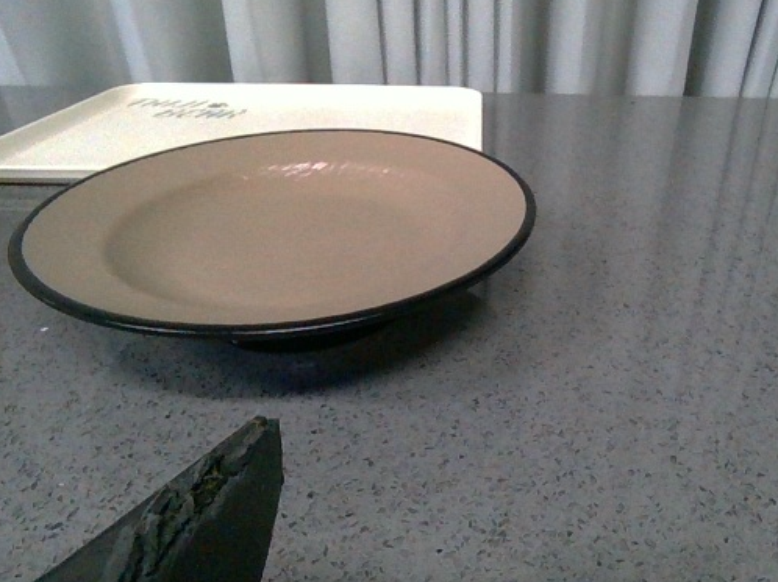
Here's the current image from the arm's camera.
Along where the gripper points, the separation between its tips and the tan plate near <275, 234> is 216 mm.
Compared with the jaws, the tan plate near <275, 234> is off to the left.
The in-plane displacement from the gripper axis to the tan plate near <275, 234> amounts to 108 mm to the left and 62 mm down.
